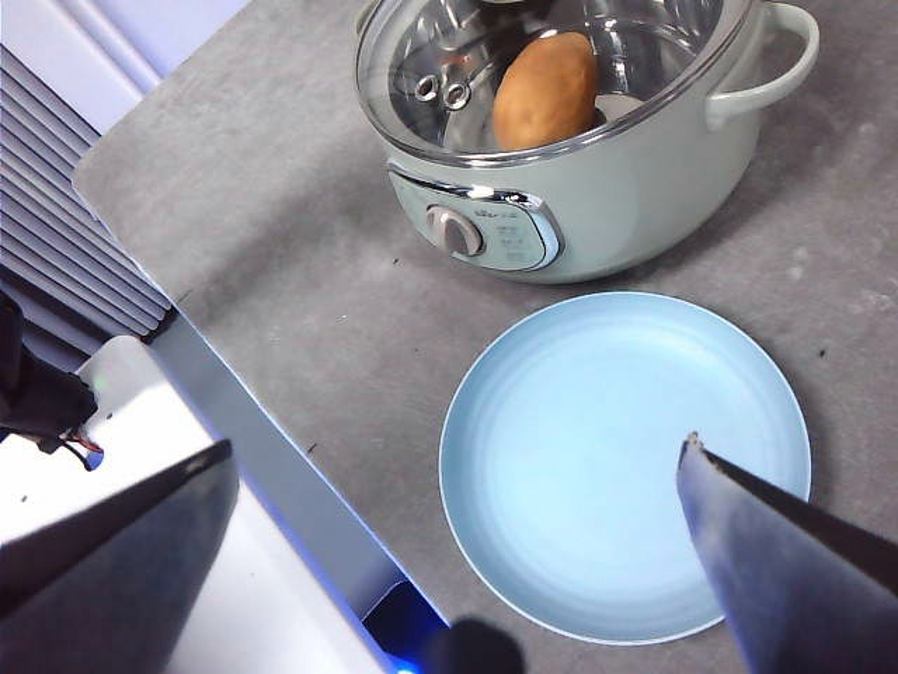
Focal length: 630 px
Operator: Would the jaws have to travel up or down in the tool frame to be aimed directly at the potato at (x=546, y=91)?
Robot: Up.
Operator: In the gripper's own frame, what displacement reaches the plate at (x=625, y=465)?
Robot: Right: 9.5 centimeters, then down: 12.9 centimeters, then forward: 19.6 centimeters.
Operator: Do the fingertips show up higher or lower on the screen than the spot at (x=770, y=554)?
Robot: Higher.
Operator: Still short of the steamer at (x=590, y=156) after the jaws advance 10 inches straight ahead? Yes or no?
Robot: No.
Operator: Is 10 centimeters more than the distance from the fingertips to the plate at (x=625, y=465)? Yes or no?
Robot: No.
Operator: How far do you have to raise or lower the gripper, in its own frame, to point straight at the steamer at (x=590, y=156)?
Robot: Up: 4.1 centimeters.
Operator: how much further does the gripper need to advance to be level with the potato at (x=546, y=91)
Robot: 29.8 centimeters.
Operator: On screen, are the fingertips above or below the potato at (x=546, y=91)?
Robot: Below.
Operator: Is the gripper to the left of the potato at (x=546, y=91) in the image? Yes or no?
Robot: Yes.
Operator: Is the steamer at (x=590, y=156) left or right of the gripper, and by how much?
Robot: Right: 6.6 centimeters.
